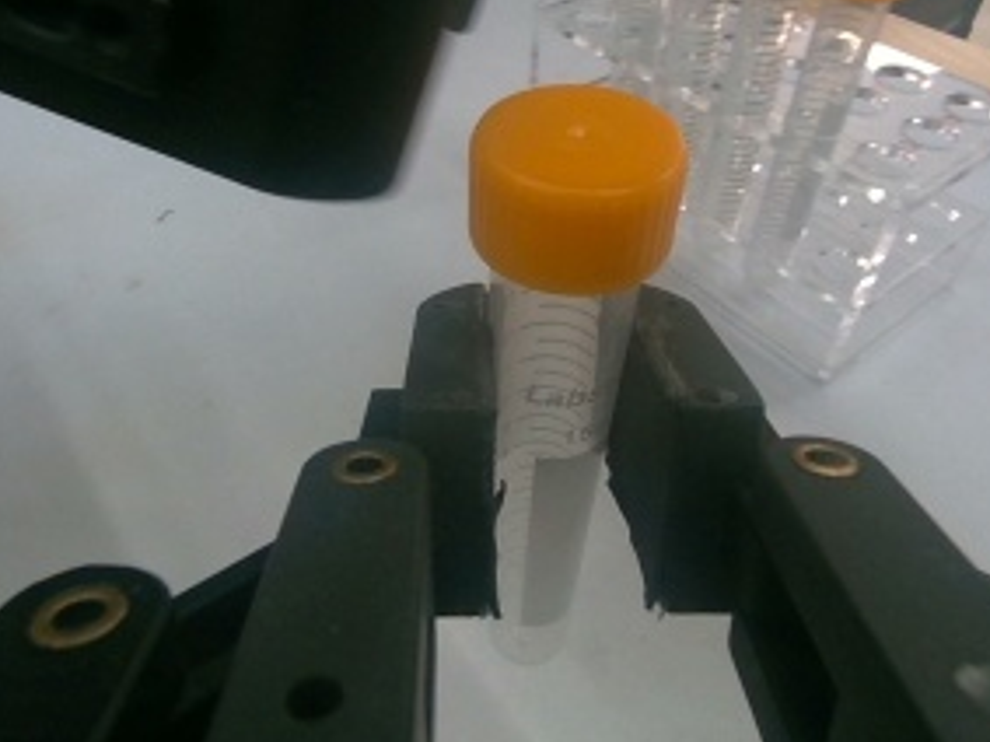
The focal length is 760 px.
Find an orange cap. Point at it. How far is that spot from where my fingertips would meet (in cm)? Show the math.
Where the fingertips would meet: at (556, 401), depth ~ 11.2 cm
Orange cap: at (575, 145), depth ~ 6.4 cm
Forward = object depth - fingertip depth = 6.4 - 11.2 = -4.8 cm
Right of the fingertips ~ -0.2 cm
Down from the fingertips ~ -2.4 cm
Straight-line distance = sqrt(forward**2 + right**2 + down**2) = sqrt((-4.8)**2 + (-0.2)**2 + (-2.4)**2) = 5.4 cm
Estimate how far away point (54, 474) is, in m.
0.220
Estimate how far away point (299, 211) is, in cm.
30.9
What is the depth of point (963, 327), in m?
0.267
